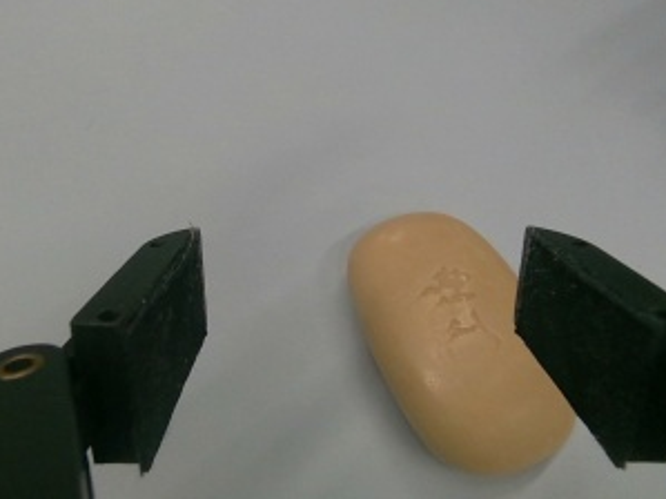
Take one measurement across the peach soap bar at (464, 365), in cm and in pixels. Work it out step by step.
True span ≈ 8.9 cm
Edges: (400, 216), (510, 472)
Apparent span = √((510 - 400)² + (472 - 216)²) = 279 px
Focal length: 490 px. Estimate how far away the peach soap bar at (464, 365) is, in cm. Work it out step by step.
Depth = focal length × true span / apparent span = 490 × 8.9 / 279 = 15.6 cm
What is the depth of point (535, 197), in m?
0.21
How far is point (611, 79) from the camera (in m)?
0.25
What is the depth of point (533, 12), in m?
0.29
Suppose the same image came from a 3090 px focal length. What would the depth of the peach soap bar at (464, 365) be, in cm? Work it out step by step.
Depth = focal length × true span / apparent span = 3090 × 8.9 / 279 = 98.6 cm
